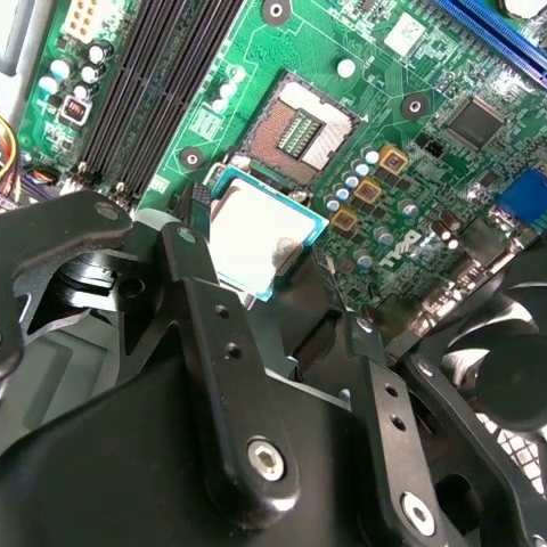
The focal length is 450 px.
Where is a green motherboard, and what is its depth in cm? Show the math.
Pixel: (411, 171)
Edges: (207, 65), (495, 201)
Apparent span = √((495 − 207)² + (201 − 65)²) = 318 px
True span ≈ 15.6 cm
Distance from the camera = focal length × true span ÷ apparent span = 450 × 15.6 ÷ 318 = 22.1 cm
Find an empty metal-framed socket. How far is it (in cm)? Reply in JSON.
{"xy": [303, 128], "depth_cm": 21.0}
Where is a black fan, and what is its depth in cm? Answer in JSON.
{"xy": [525, 365], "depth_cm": 16.2}
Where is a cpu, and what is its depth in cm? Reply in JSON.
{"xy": [258, 234], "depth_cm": 14.8}
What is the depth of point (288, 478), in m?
0.06
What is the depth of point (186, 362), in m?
0.08
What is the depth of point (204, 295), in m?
0.09
